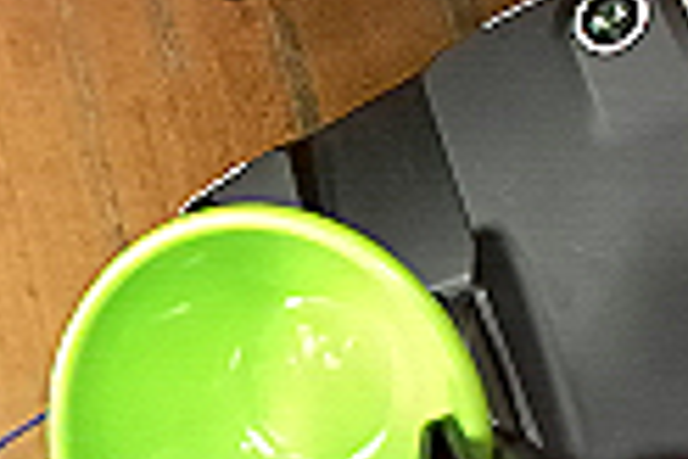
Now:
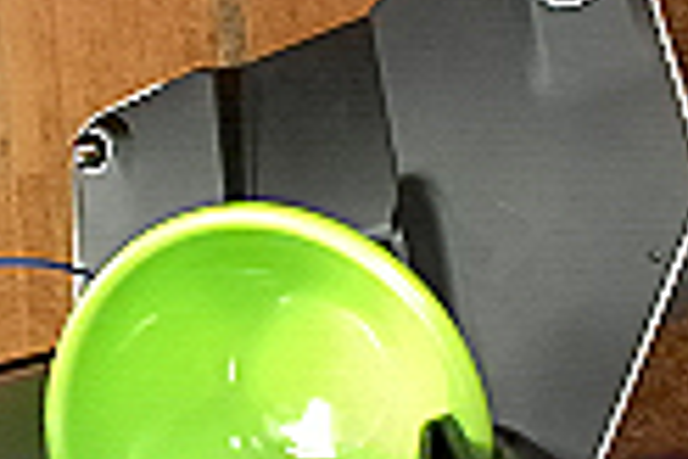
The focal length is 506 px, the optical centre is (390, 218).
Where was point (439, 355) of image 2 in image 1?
on the gripper
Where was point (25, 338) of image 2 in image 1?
hidden
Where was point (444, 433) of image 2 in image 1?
on the gripper
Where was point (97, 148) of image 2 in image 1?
hidden
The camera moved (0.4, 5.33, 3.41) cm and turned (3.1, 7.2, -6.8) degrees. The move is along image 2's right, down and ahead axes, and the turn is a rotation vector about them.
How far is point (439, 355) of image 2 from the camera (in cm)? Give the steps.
Match in image 1: it moves with the camera, so can't triangulate
Estimated depth: about 12.3 cm
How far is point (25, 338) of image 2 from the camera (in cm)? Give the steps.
Match in image 1: hidden, so can't triangulate
Estimated depth: about 106.7 cm
